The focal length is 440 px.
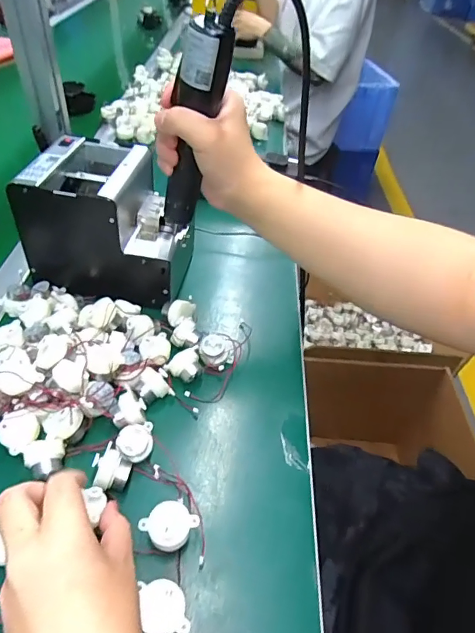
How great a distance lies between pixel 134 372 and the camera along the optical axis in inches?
16.92

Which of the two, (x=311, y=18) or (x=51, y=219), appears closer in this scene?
(x=51, y=219)

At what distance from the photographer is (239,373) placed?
0.47 metres

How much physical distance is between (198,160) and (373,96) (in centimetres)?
157.9

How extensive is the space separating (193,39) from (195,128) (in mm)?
65

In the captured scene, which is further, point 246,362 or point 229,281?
point 229,281

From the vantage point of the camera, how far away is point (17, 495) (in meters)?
0.29

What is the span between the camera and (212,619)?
0.33 metres

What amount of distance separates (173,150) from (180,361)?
0.677 ft

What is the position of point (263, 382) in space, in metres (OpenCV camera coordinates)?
(0.027, 0.070, 0.470)

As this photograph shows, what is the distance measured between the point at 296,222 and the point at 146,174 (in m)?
0.21

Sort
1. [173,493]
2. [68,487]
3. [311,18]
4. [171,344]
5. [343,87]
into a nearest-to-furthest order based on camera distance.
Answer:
1. [68,487]
2. [173,493]
3. [171,344]
4. [311,18]
5. [343,87]

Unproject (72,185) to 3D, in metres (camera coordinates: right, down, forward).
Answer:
(-0.191, -0.152, 0.494)

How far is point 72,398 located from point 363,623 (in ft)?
1.06

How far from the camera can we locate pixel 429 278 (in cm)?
41.1

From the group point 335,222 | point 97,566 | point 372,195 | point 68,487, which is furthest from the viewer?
point 372,195

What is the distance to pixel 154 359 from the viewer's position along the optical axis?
0.44 meters

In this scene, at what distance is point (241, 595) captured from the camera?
0.34 meters

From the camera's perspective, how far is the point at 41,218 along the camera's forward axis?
465 millimetres

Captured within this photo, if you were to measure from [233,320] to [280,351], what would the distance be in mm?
69

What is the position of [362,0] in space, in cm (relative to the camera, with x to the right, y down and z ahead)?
(31.5, -79.8, 107.7)

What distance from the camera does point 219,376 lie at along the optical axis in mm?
462

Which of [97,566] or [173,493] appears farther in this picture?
[173,493]
